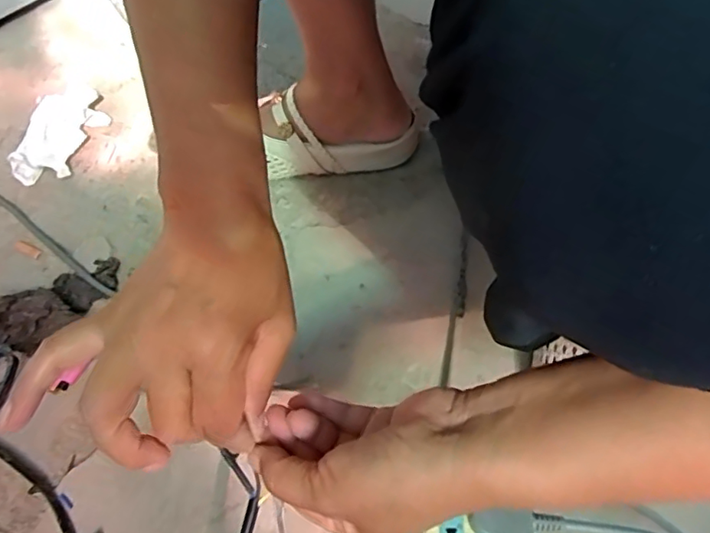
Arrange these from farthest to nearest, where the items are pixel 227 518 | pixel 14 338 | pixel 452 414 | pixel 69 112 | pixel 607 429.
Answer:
pixel 69 112 → pixel 14 338 → pixel 227 518 → pixel 452 414 → pixel 607 429

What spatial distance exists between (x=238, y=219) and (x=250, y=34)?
110mm

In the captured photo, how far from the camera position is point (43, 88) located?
2.304 ft

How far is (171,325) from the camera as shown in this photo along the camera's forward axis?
242mm

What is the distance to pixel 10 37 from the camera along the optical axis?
76.5 cm

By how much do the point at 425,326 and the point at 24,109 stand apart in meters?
0.568

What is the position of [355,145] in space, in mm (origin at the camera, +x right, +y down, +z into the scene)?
(0, -122, 554)

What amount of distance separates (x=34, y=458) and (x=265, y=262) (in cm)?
31.8

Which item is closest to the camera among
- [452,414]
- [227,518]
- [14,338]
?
[452,414]

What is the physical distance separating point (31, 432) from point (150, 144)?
32.8cm

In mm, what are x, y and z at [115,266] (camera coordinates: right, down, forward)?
(-237, 0, 542)

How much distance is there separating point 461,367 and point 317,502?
0.237m

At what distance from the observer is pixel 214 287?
0.819 ft

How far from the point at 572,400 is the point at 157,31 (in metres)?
0.274

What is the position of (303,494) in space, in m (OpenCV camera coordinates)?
(-0.024, 0.106, 0.258)

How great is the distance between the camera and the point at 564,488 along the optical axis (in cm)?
22.3

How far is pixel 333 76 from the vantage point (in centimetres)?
49.2

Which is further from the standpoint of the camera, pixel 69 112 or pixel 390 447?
pixel 69 112

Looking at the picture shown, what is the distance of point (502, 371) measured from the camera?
469mm

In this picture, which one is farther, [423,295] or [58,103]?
[58,103]

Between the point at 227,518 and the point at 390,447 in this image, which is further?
the point at 227,518

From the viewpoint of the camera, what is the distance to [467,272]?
0.504 metres

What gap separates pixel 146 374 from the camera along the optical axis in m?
0.246
